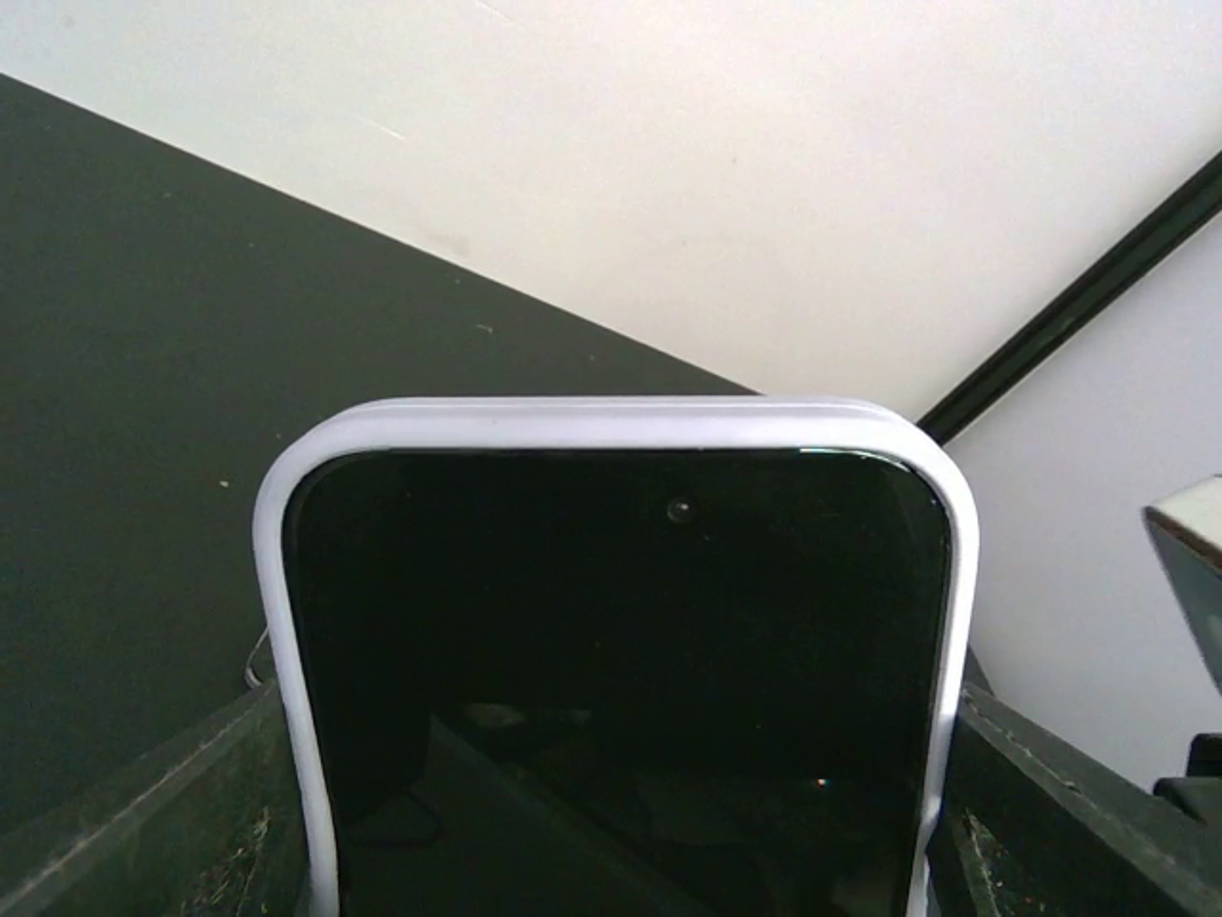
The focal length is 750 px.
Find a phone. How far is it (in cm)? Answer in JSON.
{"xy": [732, 581], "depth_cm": 8.4}
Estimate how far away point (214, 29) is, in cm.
49.0
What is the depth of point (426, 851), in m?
0.092
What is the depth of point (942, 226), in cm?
67.2
